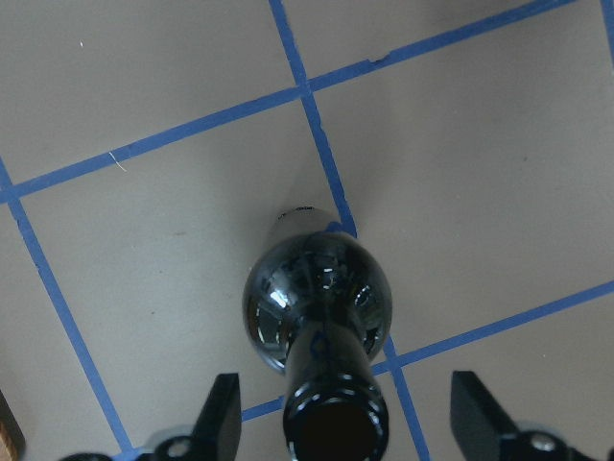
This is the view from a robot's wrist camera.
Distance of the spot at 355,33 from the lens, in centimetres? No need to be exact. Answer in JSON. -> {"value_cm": 34}
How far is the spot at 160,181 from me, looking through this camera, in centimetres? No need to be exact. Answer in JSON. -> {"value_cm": 35}
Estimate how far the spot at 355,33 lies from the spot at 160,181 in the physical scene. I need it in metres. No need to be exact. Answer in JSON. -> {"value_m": 0.19}
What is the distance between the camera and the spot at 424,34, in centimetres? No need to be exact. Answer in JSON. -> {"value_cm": 34}
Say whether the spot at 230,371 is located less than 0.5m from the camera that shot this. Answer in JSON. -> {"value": true}
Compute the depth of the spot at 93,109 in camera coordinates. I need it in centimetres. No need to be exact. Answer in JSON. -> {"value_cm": 34}
